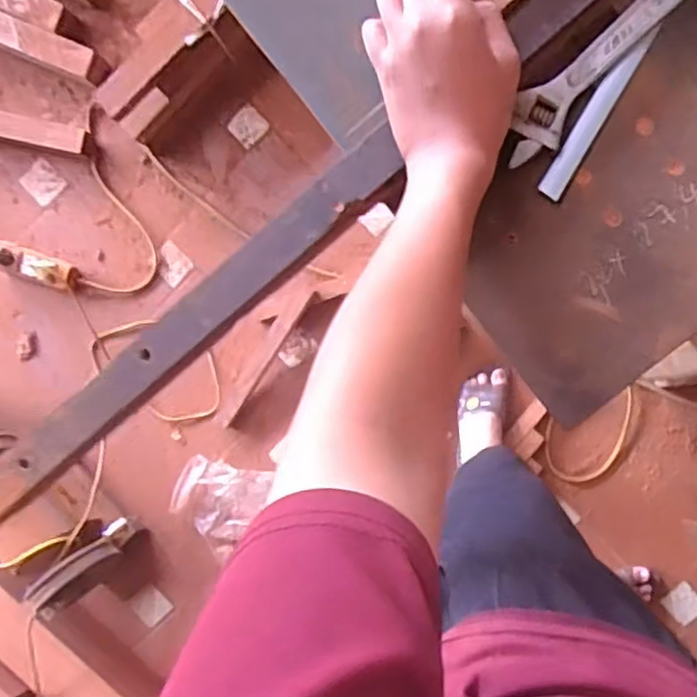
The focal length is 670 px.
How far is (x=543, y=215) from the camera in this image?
48.5cm

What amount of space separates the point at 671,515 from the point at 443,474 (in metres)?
1.12

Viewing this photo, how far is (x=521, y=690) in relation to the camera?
0.40 m

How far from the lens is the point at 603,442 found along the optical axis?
4.113 feet

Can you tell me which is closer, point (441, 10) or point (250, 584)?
point (250, 584)

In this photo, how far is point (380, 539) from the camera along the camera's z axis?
0.726 ft

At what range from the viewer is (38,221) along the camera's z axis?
1601 millimetres

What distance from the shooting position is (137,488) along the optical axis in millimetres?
1450

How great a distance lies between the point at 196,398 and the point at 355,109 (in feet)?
3.43

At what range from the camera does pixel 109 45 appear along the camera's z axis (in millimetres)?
1601

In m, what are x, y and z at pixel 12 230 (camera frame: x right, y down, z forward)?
(-0.670, -0.215, 1.611)

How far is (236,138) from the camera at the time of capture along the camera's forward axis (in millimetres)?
1499

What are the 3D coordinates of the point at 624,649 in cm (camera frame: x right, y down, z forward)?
(20.4, 22.3, 44.0)

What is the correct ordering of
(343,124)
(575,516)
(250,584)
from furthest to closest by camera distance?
(575,516) > (343,124) > (250,584)

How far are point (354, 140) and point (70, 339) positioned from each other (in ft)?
3.77

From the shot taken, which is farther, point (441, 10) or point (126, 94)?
point (126, 94)

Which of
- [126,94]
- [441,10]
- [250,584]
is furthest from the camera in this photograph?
[126,94]

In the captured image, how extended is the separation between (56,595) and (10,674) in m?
0.25

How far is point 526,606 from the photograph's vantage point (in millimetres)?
483

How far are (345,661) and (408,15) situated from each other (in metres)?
0.40

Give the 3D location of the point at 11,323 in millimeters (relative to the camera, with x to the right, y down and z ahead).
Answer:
(-673, -25, 1571)

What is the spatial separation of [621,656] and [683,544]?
0.90 meters

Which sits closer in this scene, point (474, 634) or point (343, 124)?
point (474, 634)
